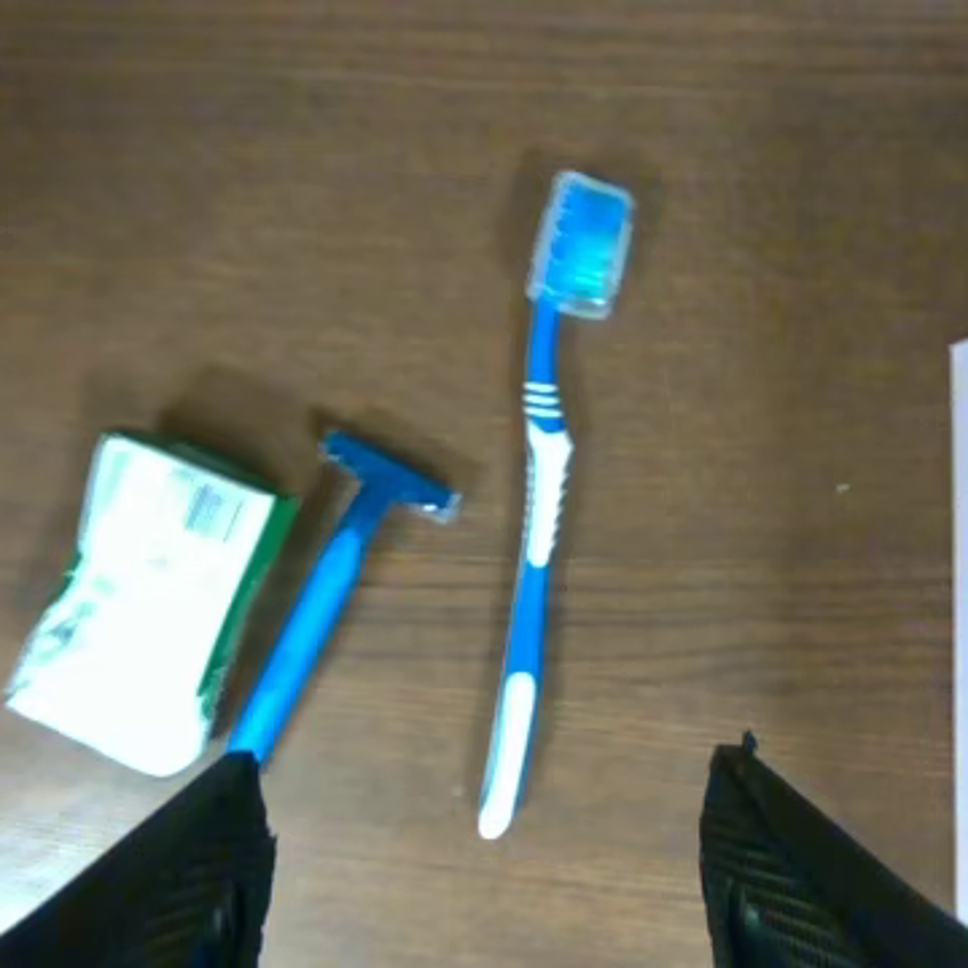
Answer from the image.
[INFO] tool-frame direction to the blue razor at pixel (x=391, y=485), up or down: down
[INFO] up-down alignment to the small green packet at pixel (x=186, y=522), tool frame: 4 centimeters down
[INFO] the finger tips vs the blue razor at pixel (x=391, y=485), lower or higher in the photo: lower
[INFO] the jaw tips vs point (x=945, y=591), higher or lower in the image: lower
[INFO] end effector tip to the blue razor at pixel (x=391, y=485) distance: 16 centimeters
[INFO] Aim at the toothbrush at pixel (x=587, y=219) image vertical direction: up
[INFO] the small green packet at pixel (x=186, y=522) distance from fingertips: 17 centimeters
